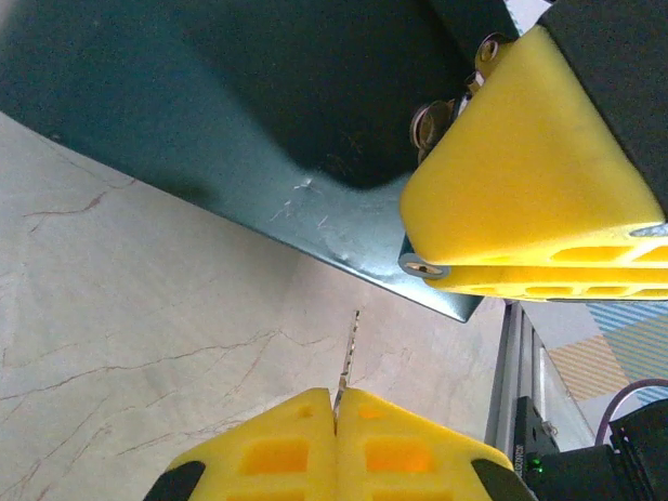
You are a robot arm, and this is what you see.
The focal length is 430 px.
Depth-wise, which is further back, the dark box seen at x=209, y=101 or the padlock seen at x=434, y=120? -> the padlock
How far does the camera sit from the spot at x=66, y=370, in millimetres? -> 114 millimetres
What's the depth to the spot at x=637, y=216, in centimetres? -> 5.4 centimetres
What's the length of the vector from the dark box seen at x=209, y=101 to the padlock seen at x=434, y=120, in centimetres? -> 5.8 centimetres
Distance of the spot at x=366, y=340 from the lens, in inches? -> 9.5 inches
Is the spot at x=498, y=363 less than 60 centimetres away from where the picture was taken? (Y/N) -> Y
